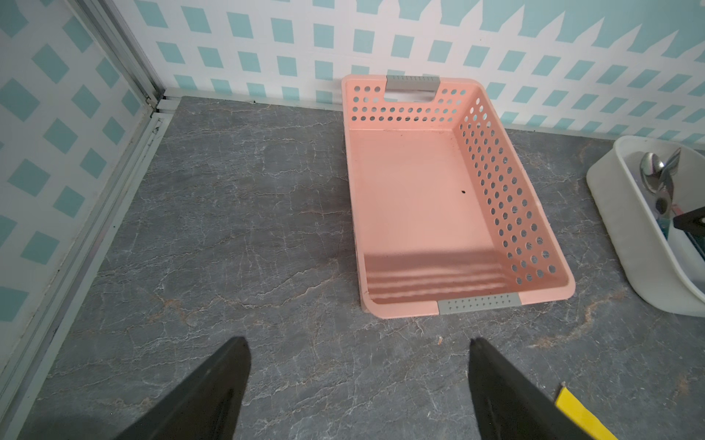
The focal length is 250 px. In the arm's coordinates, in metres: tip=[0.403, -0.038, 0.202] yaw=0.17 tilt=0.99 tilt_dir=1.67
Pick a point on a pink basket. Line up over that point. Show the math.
Pink basket: pixel (456, 245)
Spot straight below the gripper: (335, 361)
Gap right in the image ≈ 0.159 m
Gap up in the image ≈ 0.127 m
Image right, in the arm's axes = (cos(yaw), sin(yaw)) = (cos(0.17), sin(0.17)) = (0.986, 0.169)
Image up, in the arm's axes = (-sin(yaw), cos(yaw)) = (-0.169, 0.986)
Move = gap right · image right + gap up · image up = 0.159 · (0.986, 0.169) + 0.127 · (-0.169, 0.986) = (0.135, 0.152) m
Goal = tip + move = (0.403, -0.038) + (0.135, 0.152) = (0.538, 0.114) m
Distance to move = √(0.135² + 0.152²) = 0.203 m
Lined up already (within 0.02 m)? 0.203 ≥ 0.02, so no
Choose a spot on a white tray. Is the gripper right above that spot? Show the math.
White tray: pixel (644, 243)
Spot straight below the gripper: (335, 361)
Gap right in the image ≈ 0.386 m
Gap up in the image ≈ 0.116 m
Image right, in the arm's axes = (cos(yaw), sin(yaw)) = (cos(0.17), sin(0.17)) = (0.986, 0.169)
Image up, in the arm's axes = (-sin(yaw), cos(yaw)) = (-0.169, 0.986)
Move = gap right · image right + gap up · image up = 0.386 · (0.986, 0.169) + 0.116 · (-0.169, 0.986) = (0.361, 0.180) m
Goal = tip + move = (0.403, -0.038) + (0.361, 0.180) = (0.764, 0.142) m
Distance to move = √(0.361² + 0.180²) = 0.403 m
Lined up (within 0.02 m)? 0.403 ≥ 0.02, so no
